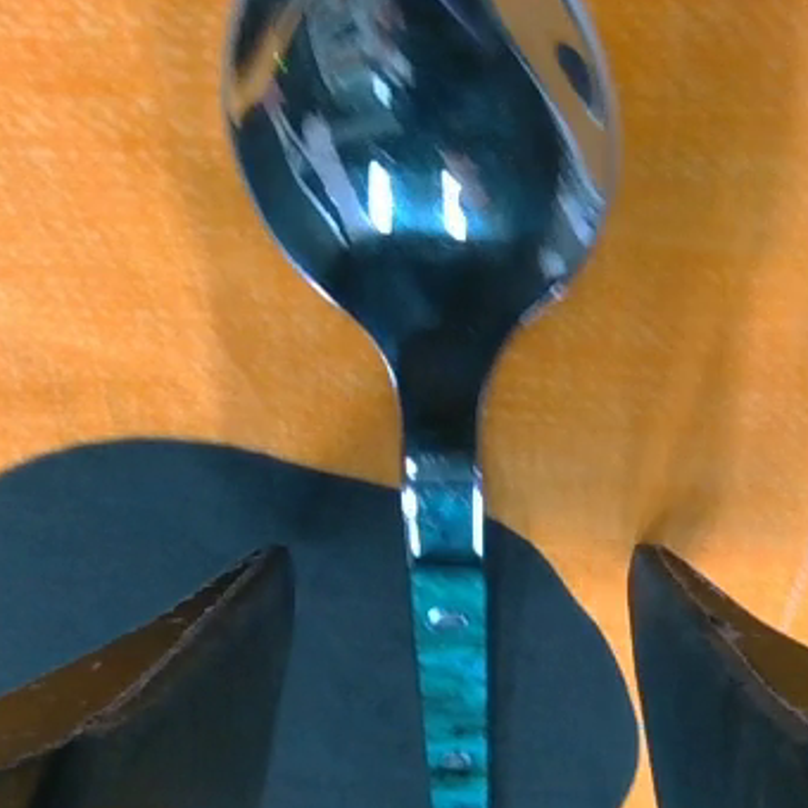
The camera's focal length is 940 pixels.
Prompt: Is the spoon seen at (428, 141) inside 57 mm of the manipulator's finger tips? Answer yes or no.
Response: No

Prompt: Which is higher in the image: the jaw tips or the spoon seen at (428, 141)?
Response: The spoon seen at (428, 141)

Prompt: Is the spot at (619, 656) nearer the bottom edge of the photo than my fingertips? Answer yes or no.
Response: Yes

